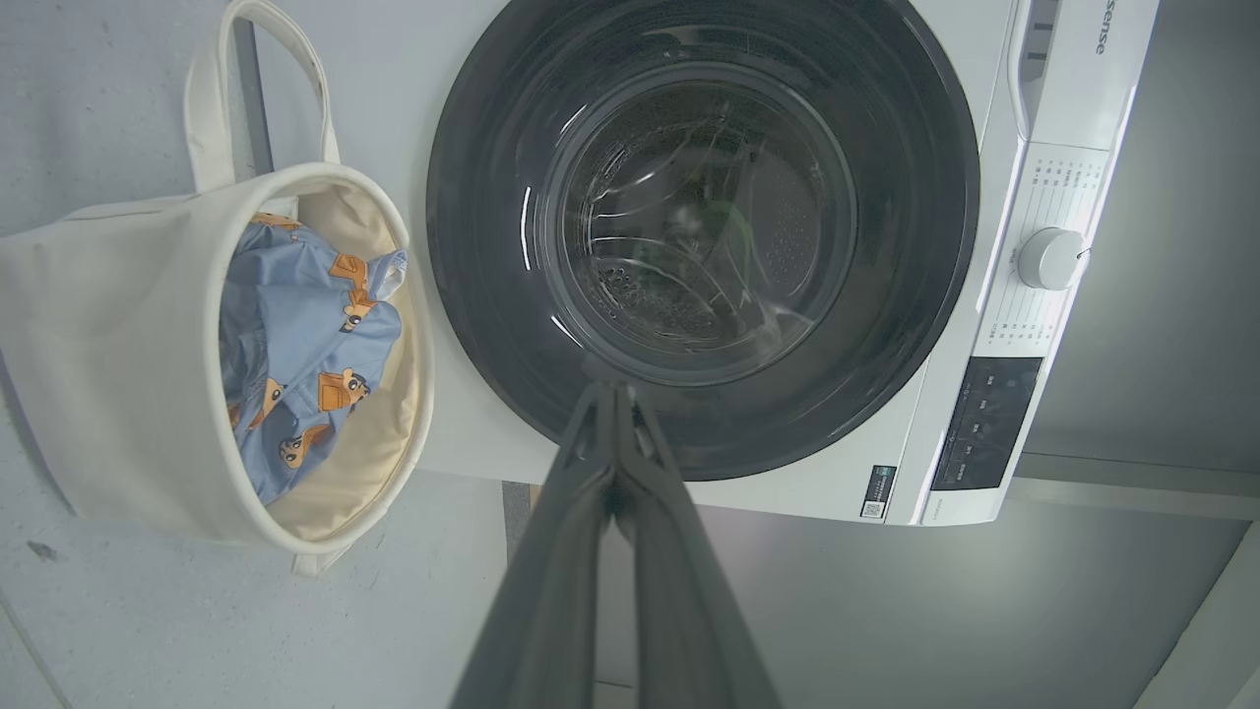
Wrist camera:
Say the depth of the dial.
44.2 cm
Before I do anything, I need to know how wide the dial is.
6.2 cm
